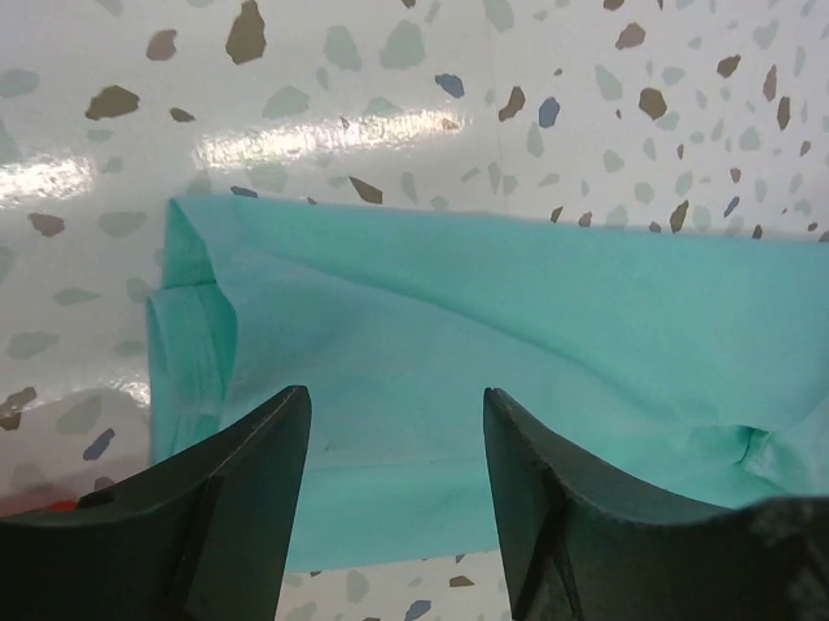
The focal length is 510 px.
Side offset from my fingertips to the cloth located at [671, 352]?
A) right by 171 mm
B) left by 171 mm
A) right by 171 mm
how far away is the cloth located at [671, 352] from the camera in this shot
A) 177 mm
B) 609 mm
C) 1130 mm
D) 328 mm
D) 328 mm
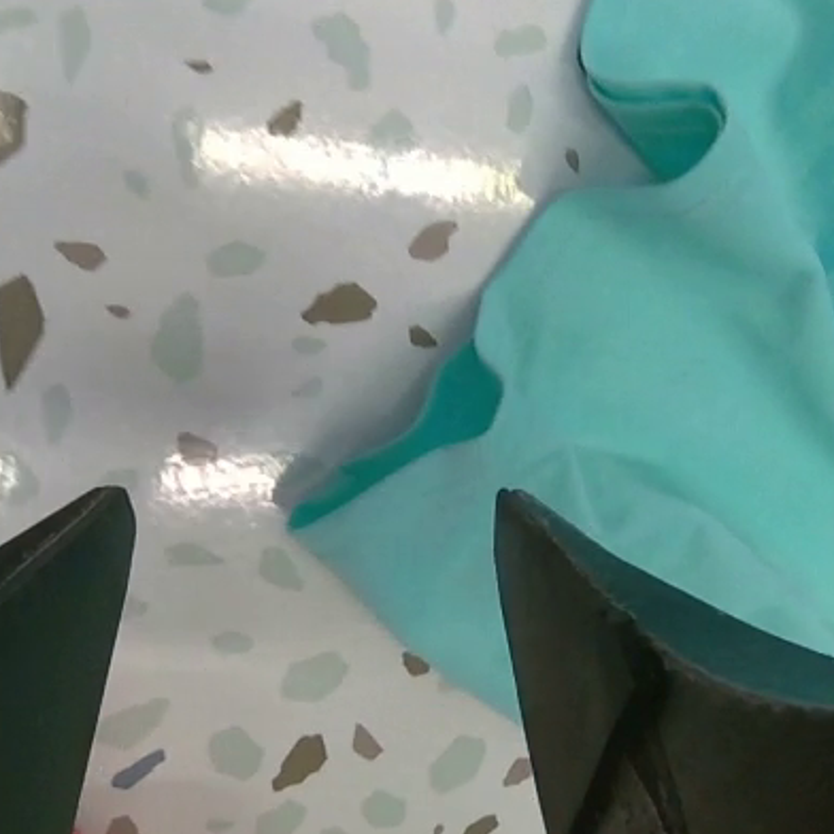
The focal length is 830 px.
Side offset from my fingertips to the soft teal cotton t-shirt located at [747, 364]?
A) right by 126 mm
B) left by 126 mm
A) right by 126 mm
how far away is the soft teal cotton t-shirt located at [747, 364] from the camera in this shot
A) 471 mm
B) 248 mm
B) 248 mm
